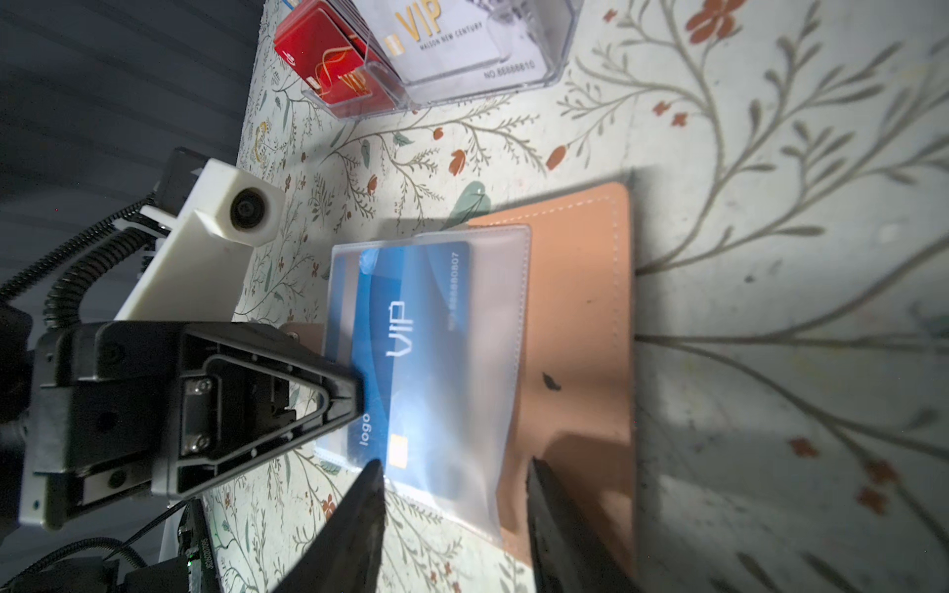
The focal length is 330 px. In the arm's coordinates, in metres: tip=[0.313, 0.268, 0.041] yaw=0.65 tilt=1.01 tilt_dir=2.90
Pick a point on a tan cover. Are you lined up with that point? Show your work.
Tan cover: pixel (576, 307)
Going straight down, the gripper lands at: (482, 470)
Offset right in the picture ≈ 0.032 m
Offset up in the picture ≈ 0.044 m
Picture right, in the arm's axes = (cos(yaw), sin(yaw)) = (cos(0.65), sin(0.65)) = (0.796, 0.605)
Picture up, in the arm's axes = (-sin(yaw), cos(yaw)) = (-0.605, 0.796)
Move = offset right * picture right + offset up * picture up = 0.032 * (0.796, 0.605) + 0.044 * (-0.605, 0.796) = (-0.001, 0.054) m
New position = tip + move = (0.313, 0.268) + (-0.001, 0.054) = (0.312, 0.322) m
Length of the move = sqrt((-0.001)^2 + 0.054^2) = 0.054 m
Lined up (within 0.02 m)? 0.054 >= 0.02, so no
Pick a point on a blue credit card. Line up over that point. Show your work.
Blue credit card: pixel (411, 328)
Going straight down, the gripper lands at: (482, 470)
Offset right in the picture ≈ -0.028 m
Offset up in the picture ≈ 0.044 m
Picture right, in the arm's axes = (cos(yaw), sin(yaw)) = (cos(0.65), sin(0.65)) = (0.796, 0.605)
Picture up, in the arm's axes = (-sin(yaw), cos(yaw)) = (-0.605, 0.796)
Move = offset right * picture right + offset up * picture up = -0.028 * (0.796, 0.605) + 0.044 * (-0.605, 0.796) = (-0.049, 0.018) m
New position = tip + move = (0.313, 0.268) + (-0.049, 0.018) = (0.264, 0.286) m
Length of the move = sqrt((-0.049)^2 + 0.018^2) = 0.052 m
Lined up already (within 0.02 m)? 0.052 >= 0.02, so no
